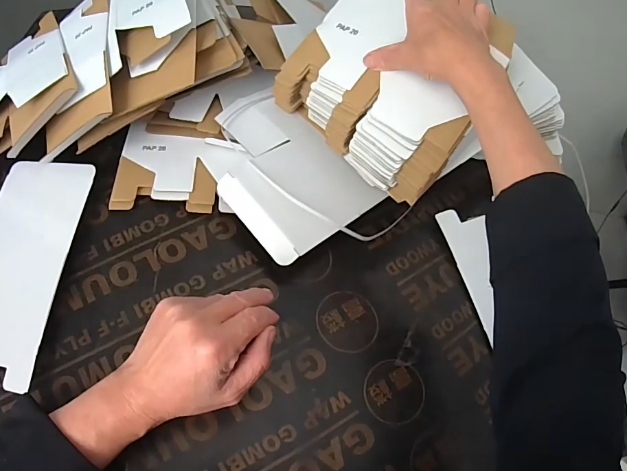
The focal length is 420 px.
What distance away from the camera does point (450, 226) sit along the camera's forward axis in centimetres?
47.9

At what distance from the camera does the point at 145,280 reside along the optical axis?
0.377 meters

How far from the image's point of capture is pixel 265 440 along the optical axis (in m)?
0.325

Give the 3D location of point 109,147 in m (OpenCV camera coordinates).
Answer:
(-0.235, -0.109, 0.448)

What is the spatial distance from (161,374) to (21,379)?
14.6cm

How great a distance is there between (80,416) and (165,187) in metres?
0.255

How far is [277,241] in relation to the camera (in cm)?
39.6

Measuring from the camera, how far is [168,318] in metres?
0.269

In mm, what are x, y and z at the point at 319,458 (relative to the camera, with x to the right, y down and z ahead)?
(10, 188, 326)

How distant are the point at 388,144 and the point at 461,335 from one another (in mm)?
209

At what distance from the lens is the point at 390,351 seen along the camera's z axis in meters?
0.396

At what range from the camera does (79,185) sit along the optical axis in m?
0.394

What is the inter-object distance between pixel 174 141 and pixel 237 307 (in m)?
0.254

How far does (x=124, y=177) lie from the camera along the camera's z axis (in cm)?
42.4

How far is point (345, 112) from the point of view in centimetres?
40.9

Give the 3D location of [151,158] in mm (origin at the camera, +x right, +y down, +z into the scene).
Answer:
(-177, -88, 440)

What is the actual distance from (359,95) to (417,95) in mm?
58

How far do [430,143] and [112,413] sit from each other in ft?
1.139
